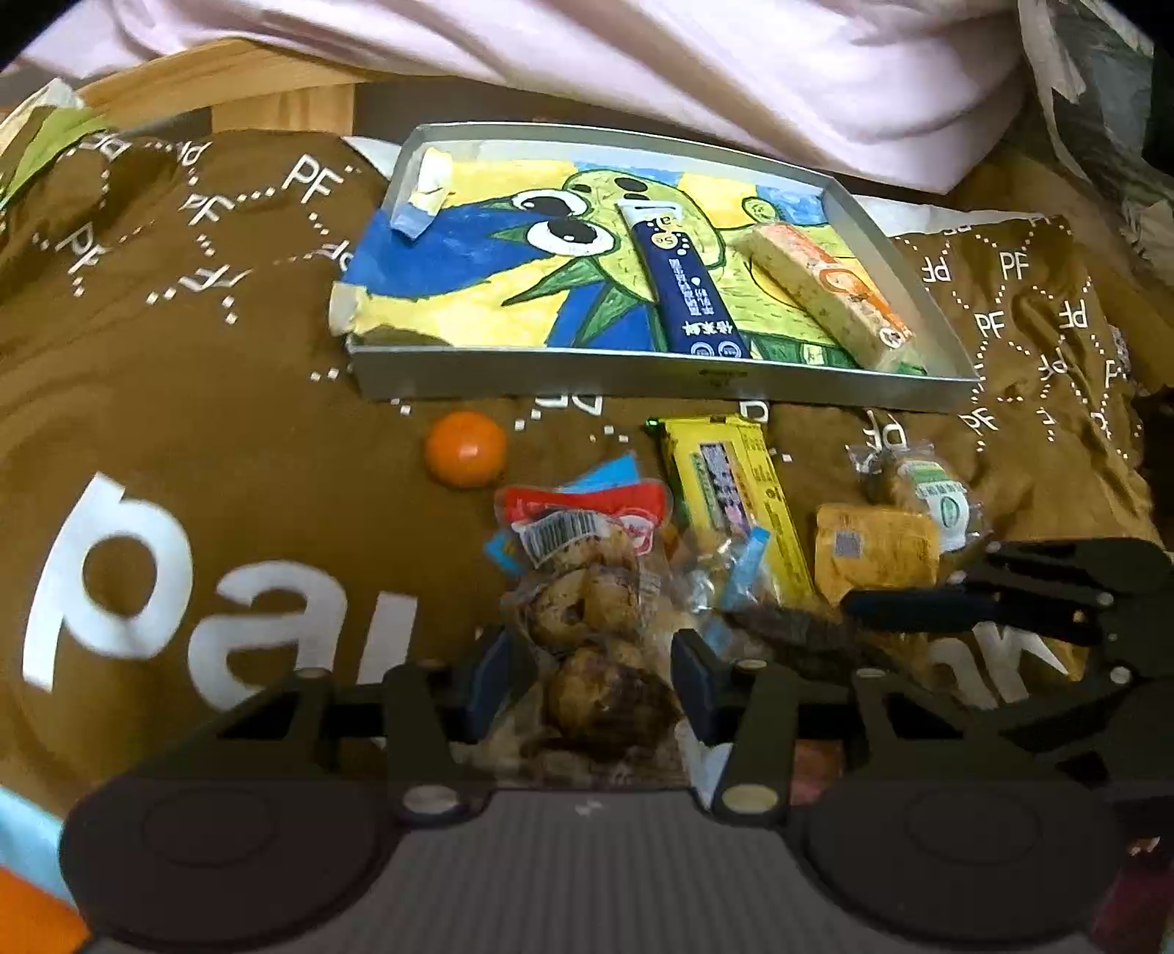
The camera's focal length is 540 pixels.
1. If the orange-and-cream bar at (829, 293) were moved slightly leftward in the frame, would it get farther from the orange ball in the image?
no
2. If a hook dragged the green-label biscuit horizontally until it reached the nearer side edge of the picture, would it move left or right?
right
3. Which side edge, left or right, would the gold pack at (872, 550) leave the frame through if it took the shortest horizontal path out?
right
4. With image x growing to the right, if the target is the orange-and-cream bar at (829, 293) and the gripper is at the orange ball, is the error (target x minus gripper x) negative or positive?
positive
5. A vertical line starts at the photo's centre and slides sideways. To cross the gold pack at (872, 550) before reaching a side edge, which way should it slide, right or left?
right
